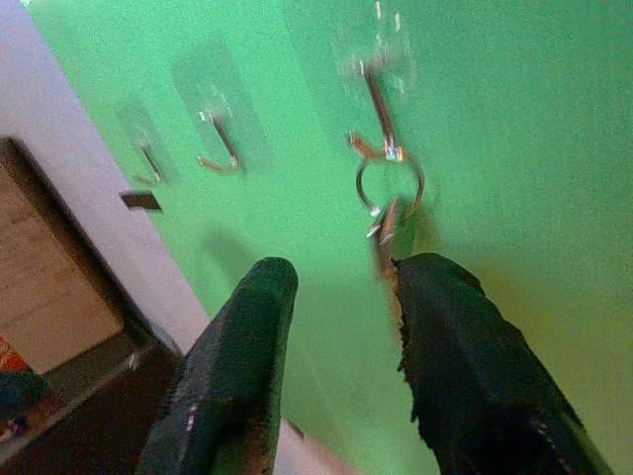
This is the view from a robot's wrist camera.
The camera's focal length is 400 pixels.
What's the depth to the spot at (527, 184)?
Approximately 9.2 centimeters
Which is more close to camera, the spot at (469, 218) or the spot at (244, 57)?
The spot at (469, 218)
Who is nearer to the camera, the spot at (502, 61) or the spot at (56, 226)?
The spot at (502, 61)
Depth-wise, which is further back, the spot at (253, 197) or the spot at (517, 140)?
The spot at (253, 197)
